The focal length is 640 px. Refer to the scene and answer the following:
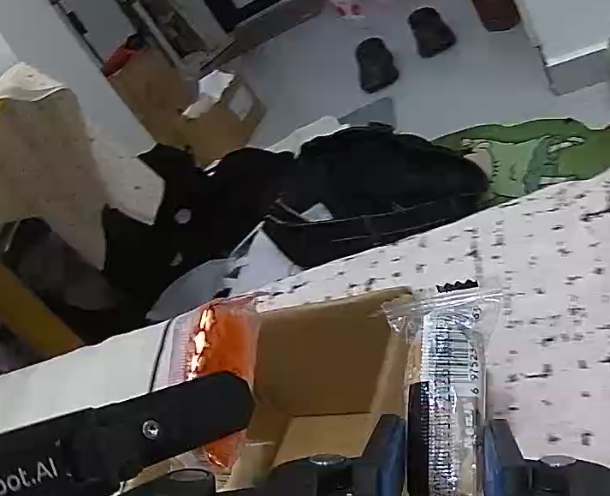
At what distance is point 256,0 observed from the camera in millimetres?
3139

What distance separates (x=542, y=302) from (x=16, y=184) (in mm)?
1152

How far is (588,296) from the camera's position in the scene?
1.156 ft

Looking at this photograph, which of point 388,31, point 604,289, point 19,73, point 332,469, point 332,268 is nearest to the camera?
point 332,469

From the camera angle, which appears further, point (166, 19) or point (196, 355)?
point (166, 19)

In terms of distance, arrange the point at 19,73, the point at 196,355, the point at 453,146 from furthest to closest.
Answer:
the point at 453,146, the point at 19,73, the point at 196,355

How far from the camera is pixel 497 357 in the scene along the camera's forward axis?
362 mm

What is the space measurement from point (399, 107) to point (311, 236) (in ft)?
2.39

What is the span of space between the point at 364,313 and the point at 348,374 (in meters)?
0.06

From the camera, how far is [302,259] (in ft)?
3.67

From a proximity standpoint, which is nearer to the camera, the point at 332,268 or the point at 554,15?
the point at 332,268

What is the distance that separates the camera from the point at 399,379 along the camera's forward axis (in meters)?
0.26

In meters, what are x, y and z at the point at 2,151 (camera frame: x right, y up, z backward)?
(-0.615, 0.193, -1.169)

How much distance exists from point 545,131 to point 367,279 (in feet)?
3.06

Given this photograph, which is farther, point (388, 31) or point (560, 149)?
point (388, 31)

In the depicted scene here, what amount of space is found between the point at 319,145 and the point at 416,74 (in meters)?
0.68

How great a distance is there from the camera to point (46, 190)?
4.037 ft

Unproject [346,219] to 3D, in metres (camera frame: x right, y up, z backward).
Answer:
(0.068, 0.046, -1.043)

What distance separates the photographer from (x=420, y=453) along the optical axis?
12.8 centimetres

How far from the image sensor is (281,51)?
2559 mm

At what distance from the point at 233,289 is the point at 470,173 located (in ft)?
1.63

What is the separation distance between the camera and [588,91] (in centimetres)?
126.7

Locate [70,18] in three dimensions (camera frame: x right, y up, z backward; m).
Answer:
(-1.047, 0.969, -2.504)
